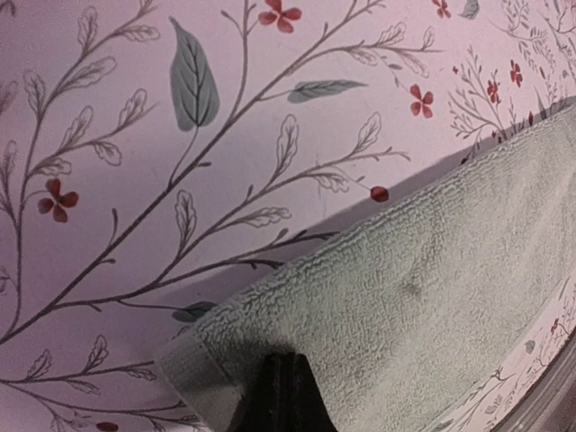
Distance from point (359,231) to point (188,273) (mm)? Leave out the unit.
55
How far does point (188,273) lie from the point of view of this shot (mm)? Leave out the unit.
84
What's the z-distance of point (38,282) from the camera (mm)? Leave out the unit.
68
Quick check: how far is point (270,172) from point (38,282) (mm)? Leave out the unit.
78
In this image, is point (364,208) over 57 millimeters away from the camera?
yes
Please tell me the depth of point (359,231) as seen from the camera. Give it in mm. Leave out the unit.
98
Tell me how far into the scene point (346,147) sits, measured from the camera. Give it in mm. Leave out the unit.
97
